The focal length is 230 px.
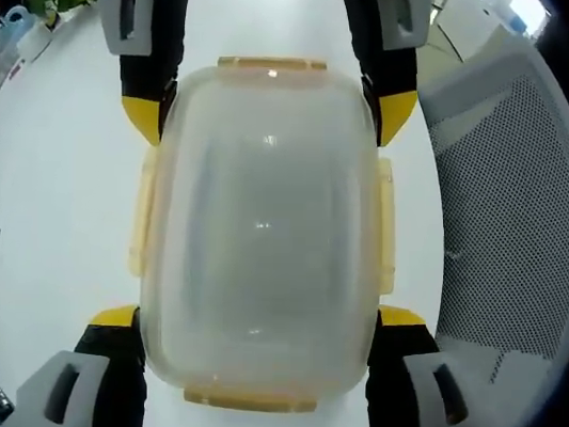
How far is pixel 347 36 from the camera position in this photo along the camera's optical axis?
0.687 feet

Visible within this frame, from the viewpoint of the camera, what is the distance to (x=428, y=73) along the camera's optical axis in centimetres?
18.5

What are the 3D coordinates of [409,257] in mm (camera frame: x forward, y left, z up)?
(168, -106, -38)

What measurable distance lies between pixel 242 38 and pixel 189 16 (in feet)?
0.38

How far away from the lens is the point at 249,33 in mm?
200

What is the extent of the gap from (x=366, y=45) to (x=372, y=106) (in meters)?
0.04

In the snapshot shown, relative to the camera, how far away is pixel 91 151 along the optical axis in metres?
0.16

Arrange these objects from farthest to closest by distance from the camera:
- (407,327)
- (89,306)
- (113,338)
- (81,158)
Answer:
(81,158), (89,306), (407,327), (113,338)

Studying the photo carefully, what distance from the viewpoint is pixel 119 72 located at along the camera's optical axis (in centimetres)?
18.3

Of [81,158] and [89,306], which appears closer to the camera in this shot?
[89,306]

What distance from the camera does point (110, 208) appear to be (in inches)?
6.19

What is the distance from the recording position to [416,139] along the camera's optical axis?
7.43 inches

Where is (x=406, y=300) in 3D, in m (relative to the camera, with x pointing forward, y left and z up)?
(0.161, -0.104, -0.074)

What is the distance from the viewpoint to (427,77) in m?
0.19

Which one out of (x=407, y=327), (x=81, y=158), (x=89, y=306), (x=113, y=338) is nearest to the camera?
(x=113, y=338)

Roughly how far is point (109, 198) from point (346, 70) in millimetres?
265

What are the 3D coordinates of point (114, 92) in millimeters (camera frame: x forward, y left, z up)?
(178, 193, 139)

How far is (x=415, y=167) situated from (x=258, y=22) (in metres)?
0.24

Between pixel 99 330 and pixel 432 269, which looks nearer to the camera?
pixel 99 330

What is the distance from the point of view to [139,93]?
80mm

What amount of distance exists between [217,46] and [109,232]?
8.79 inches

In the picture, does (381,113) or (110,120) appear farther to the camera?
(110,120)

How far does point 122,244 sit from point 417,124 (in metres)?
0.30
